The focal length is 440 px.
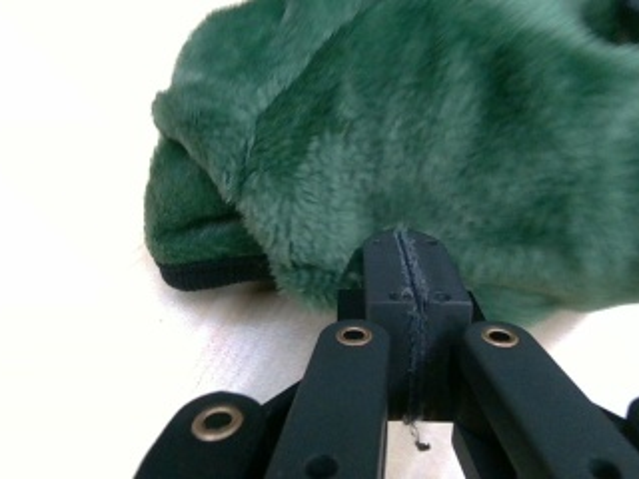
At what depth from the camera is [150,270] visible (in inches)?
5.83

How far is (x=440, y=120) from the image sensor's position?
0.347 ft

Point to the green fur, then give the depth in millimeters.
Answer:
(498, 168), 103 millimeters

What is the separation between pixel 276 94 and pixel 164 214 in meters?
0.05

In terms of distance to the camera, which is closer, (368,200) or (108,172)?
(368,200)

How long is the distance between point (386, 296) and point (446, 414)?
25 mm

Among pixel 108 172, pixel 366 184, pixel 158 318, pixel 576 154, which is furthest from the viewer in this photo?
pixel 108 172

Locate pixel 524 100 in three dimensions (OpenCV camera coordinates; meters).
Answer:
(0.048, -0.032, 0.096)

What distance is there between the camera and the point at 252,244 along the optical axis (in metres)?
0.13

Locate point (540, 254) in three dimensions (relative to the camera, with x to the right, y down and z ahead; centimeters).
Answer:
(5.5, 0.4, 10.2)

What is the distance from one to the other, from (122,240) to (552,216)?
0.14m

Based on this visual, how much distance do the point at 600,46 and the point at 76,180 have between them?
172 millimetres

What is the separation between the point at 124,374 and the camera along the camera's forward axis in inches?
5.19

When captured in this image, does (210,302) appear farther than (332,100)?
Yes

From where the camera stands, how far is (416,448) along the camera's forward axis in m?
0.10

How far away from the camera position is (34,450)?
124 millimetres

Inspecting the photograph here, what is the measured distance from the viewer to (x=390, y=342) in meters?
0.07

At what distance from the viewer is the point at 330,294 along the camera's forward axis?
0.329 ft
